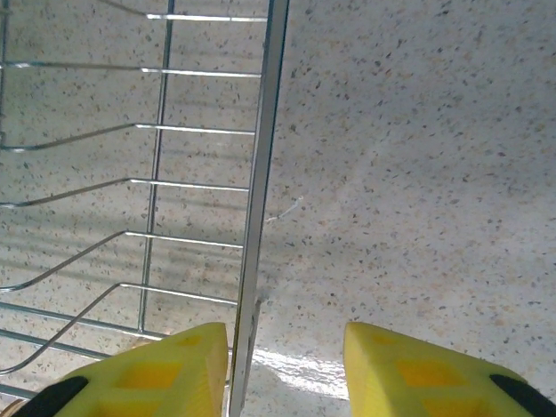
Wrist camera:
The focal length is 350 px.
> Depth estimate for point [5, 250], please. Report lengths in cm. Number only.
24.7
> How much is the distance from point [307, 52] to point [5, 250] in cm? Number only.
24.8
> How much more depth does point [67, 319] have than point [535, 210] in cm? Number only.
5.6
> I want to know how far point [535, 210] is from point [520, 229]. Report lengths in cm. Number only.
1.2
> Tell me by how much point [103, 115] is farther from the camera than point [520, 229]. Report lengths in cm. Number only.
4.7
